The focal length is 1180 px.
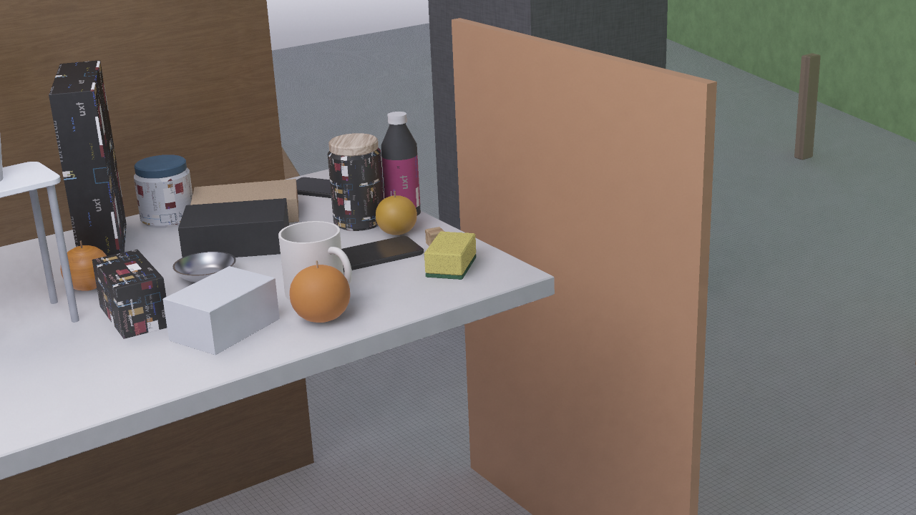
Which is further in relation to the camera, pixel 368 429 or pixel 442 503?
pixel 368 429

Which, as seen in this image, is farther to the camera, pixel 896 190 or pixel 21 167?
pixel 896 190

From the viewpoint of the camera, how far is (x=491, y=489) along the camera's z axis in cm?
252.9

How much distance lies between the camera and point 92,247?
167.7 centimetres

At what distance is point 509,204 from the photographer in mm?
2221

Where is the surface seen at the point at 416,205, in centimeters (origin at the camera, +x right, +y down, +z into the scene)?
(-6.8, -8.4, 190.8)

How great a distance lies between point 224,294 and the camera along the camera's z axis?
150.6 cm

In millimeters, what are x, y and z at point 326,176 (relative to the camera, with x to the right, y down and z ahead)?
(-237, -147, 2124)

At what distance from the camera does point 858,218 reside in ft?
12.810

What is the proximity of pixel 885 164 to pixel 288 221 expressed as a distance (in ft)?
10.339

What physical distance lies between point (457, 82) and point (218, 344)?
0.950 meters

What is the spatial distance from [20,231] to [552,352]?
3.276ft

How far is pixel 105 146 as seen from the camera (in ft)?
5.658

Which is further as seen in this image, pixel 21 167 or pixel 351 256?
pixel 351 256

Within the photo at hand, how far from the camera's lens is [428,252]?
65.65 inches

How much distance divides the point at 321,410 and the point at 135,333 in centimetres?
136.0

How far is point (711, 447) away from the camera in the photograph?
2648mm
